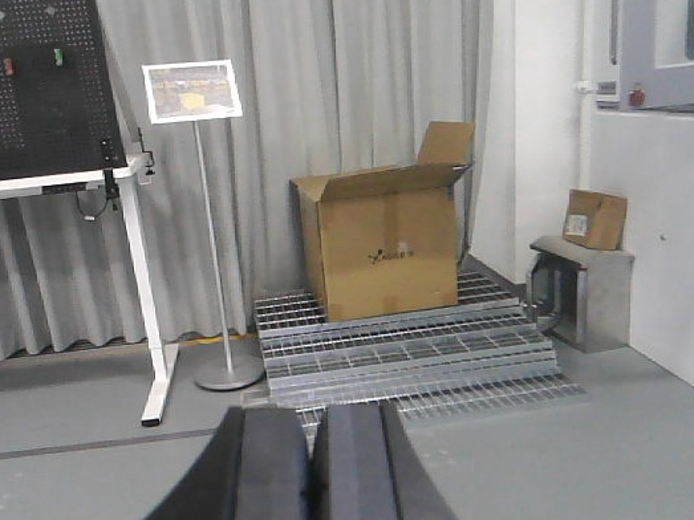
* **the large brown cardboard box at (595, 220) width estimate:** 0.20 metres
* **camera range to the large brown cardboard box at (595, 220):** 2.38 metres
